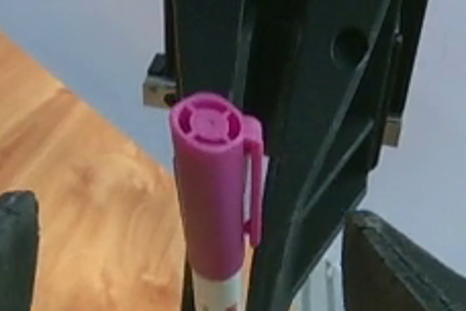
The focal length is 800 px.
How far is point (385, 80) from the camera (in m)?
0.213
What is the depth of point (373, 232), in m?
0.125
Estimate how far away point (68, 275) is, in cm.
48.9
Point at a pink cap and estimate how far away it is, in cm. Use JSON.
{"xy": [215, 140], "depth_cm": 12.5}
